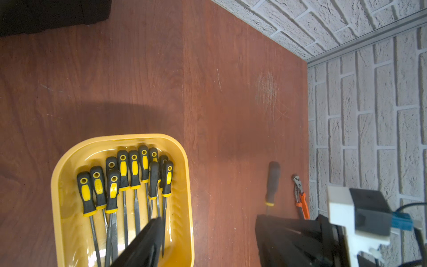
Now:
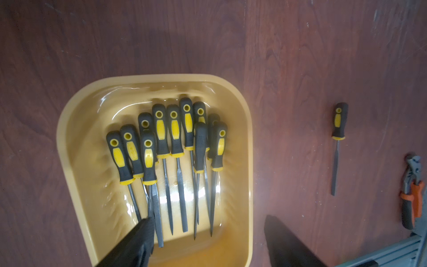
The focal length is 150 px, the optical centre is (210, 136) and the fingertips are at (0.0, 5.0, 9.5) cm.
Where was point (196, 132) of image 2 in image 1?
[151, 169]
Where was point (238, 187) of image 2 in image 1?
[183, 208]
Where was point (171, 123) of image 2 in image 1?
[132, 163]
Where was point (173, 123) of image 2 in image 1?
[133, 163]
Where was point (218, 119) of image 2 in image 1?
[167, 159]
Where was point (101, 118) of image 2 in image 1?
[74, 162]
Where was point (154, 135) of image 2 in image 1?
[119, 172]
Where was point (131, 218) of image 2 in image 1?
[88, 250]
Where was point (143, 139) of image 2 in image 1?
[110, 176]
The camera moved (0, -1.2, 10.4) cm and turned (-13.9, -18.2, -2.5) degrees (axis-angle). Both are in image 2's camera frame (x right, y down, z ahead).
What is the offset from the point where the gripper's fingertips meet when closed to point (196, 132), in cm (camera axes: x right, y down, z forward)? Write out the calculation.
In image 1: (151, 169)
Lens distortion: small
With the camera's turn undone = (151, 169) rotated by (13.9, 18.2, 2.5) degrees = (202, 129)
Disparity in x = 202 - 196 = 6 px, too small to triangulate
Depth ≈ 17.9 cm
Right of the camera = (x - centre x) * depth / focal length = (196 - 210) * 17.9 / 150 = -1.7 cm
Down from the camera = (y - centre y) * depth / focal length = (132 - 136) * 17.9 / 150 = -0.5 cm
From the fingertips = (right, down, depth) - fingertips = (-1.7, -0.5, 17.9) - (0.0, 5.0, 9.5) = (-1.7, -5.5, 8.4) cm
Would the fingertips close on that exact spot? no
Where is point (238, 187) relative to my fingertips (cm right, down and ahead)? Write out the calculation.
In image 1: (183, 208)
Lens distortion: small, but non-square pixels can throw off triangulation
Depth ≈ 19.2 cm
Right of the camera ≈ 3.6 cm
Down from the camera ≈ 6.1 cm
From the fingertips = (right, down, depth) - fingertips = (3.6, 6.1, 19.2) - (0.0, 5.0, 9.5) = (3.6, 1.1, 9.7) cm
Would the fingertips close on that exact spot? no
